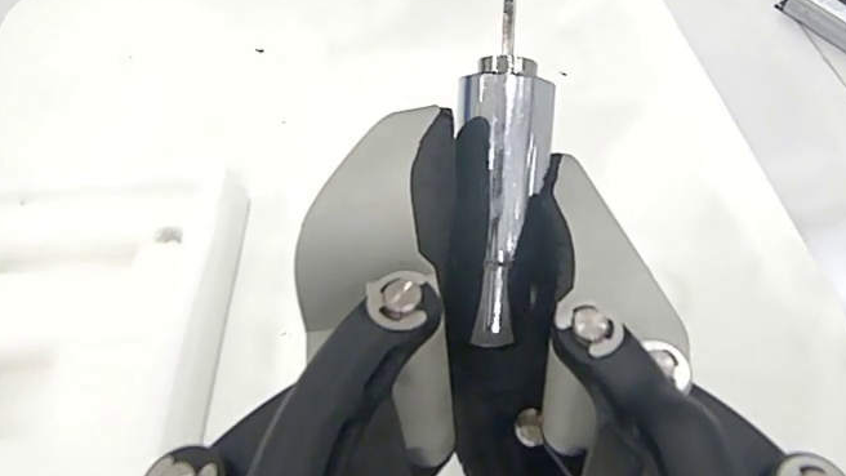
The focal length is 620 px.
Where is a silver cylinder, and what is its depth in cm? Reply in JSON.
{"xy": [508, 93], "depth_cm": 11.1}
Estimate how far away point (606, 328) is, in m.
0.087
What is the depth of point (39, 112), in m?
0.475
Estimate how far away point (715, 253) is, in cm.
40.2
